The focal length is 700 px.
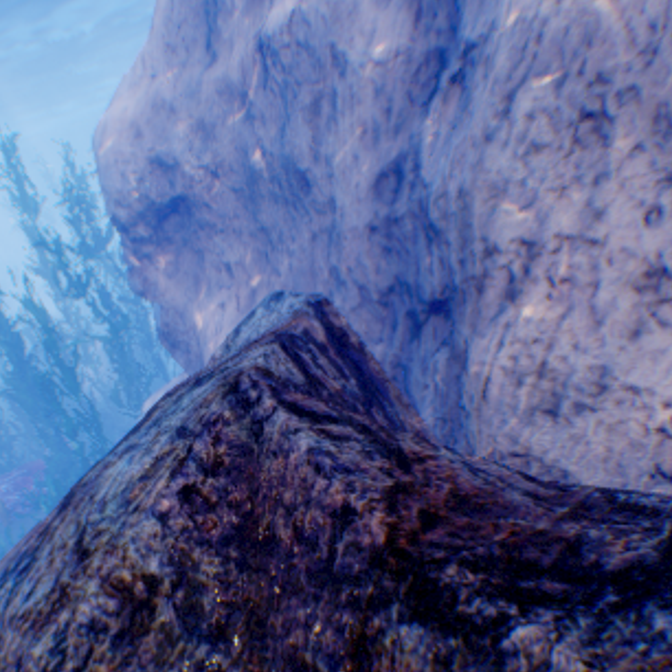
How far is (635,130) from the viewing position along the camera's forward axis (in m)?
4.99

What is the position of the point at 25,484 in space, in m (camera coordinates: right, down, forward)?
(-6.58, 3.11, 13.78)

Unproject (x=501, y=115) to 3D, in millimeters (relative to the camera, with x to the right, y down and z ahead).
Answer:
(1084, -1462, 5418)

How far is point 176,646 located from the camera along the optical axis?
1.95m

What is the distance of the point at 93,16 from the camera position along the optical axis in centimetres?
3036

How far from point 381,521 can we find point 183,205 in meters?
8.64

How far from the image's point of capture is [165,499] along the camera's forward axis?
2174 mm

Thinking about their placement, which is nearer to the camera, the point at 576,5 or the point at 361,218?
the point at 576,5

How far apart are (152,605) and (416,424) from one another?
7.48 feet

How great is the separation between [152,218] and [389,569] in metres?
9.05

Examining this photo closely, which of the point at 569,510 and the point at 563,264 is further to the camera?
the point at 563,264

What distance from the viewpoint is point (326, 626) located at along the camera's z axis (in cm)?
193

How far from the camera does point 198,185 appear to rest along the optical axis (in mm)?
9719

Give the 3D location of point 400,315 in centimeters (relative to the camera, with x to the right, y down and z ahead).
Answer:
(59, -15, 724)

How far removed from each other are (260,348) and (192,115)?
726cm

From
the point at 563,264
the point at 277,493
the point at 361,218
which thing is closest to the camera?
the point at 277,493

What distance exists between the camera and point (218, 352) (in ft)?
14.4

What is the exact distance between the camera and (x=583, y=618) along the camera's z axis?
1643mm

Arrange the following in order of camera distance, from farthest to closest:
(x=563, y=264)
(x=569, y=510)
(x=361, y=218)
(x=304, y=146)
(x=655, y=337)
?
(x=304, y=146), (x=361, y=218), (x=563, y=264), (x=655, y=337), (x=569, y=510)

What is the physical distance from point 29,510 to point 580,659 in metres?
14.3

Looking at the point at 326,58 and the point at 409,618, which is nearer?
the point at 409,618

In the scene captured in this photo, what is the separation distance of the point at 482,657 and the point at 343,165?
679 centimetres

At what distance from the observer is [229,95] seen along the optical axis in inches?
375
